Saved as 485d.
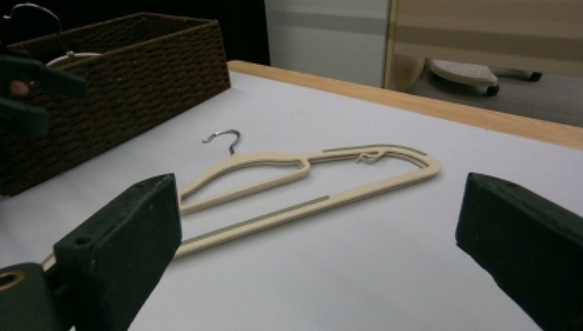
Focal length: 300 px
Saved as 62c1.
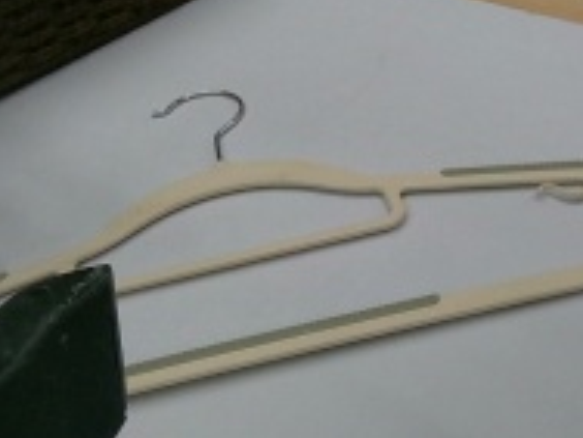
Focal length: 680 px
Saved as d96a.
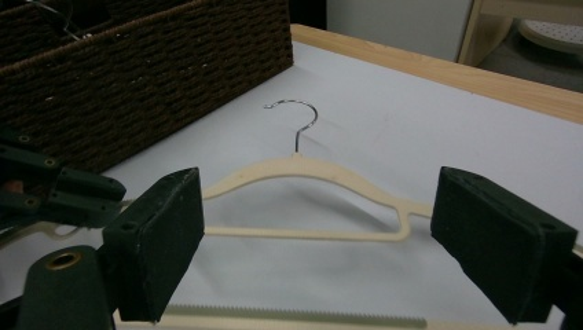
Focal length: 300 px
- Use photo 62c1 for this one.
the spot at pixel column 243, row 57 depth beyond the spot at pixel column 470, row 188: 13 cm
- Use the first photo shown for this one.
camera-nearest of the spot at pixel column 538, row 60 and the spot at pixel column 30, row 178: the spot at pixel column 30, row 178
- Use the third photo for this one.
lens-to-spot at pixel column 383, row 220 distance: 23 cm
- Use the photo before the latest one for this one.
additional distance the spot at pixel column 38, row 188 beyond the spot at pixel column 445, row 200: 6 cm
